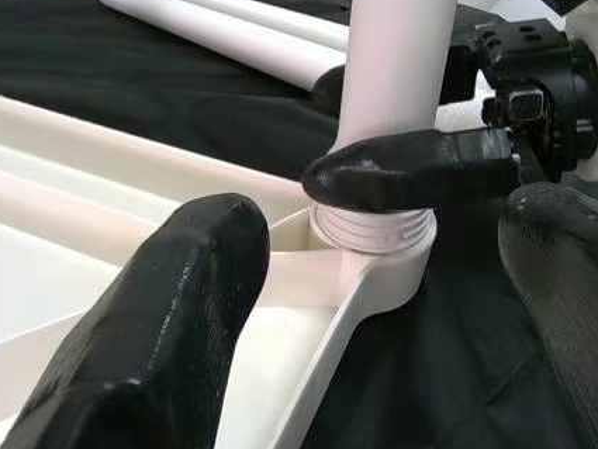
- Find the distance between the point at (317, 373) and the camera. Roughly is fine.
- 192 mm.
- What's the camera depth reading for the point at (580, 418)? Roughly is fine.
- 75 mm.
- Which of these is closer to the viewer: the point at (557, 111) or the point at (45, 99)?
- The point at (557, 111).
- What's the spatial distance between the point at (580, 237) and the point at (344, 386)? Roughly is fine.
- 159 mm.
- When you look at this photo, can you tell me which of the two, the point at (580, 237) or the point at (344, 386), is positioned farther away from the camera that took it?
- The point at (344, 386).
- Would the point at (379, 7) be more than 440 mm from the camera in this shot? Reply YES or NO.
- NO.
